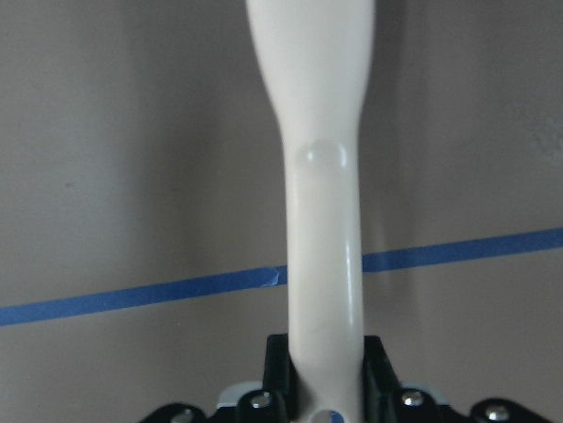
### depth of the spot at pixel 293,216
14.4 centimetres

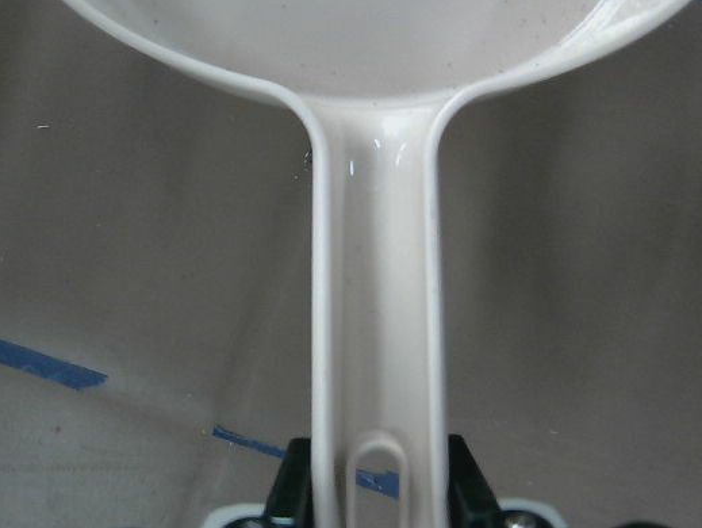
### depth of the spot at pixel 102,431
27.4 centimetres

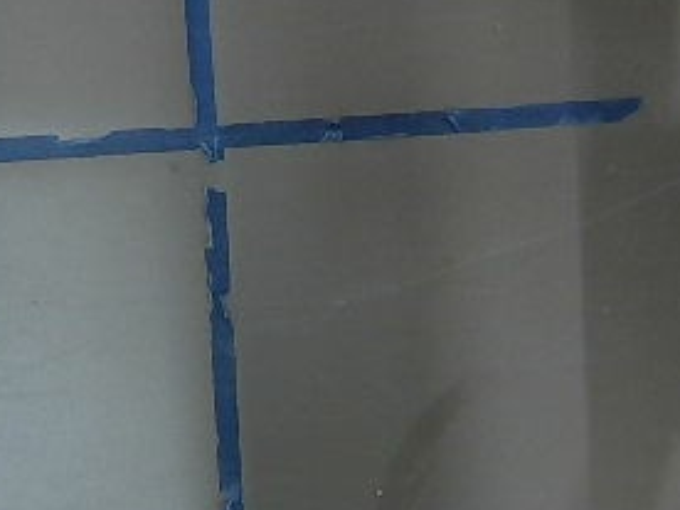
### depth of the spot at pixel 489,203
49.6 centimetres

